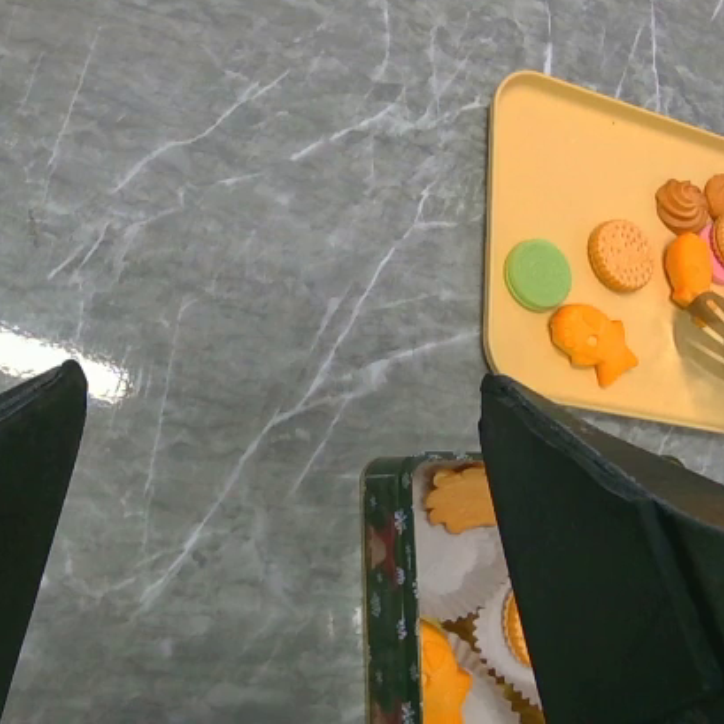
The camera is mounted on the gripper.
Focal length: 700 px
> After going 100 millimetres forward, am I still short of the tan cookie located at (x=457, y=501)?
no
> For alignment with the orange cookie located at (x=622, y=264), what lateral step should the arm take in mm? Tell me briefly.
Close to 207 millimetres right.
> How far to the side of the end effector does the tan cookie located at (x=457, y=501) lie in mm? Tell me briefly.
About 83 millimetres right, I think.
> Is the yellow tray located at (x=583, y=158) beyond where the jaws end up after a 180 millimetres advance along their pointing direction?
yes
> After a 100 millimetres push forward along its pointing axis, is the end effector still shy of the orange cookie located at (x=622, y=264)?
yes
> What lateral offset do the fingertips have to make up to be aligned with the yellow tray located at (x=583, y=158) in mm? Tell me briefly.
Around 191 millimetres right.
